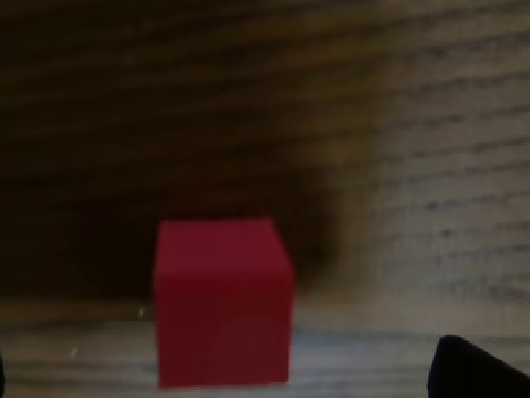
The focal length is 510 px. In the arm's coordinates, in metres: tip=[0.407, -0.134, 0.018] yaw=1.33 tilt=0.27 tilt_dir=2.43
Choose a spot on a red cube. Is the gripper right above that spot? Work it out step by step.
Red cube: pixel (220, 304)
Where the gripper would land: (210, 366)
Gap right in the image ≈ 0.002 m
Gap up in the image ≈ 0.013 m
Image right, in the arm's axes = (cos(yaw), sin(yaw)) = (cos(1.33), sin(1.33)) = (0.238, 0.971)
Image up, in the arm's axes = (-sin(yaw), cos(yaw)) = (-0.971, 0.238)
Move = gap right × image right + gap up × image up = 0.002 × (0.238, 0.971) + 0.013 × (-0.971, 0.238) = (-0.012, 0.005) m
Goal = tip + move = (0.407, -0.134) + (-0.012, 0.005) = (0.395, -0.129) m
Length of the move = √((-0.012)² + 0.005²) = 0.013 m
Lined up (within 0.02 m)? 0.013 < 0.02, so yes
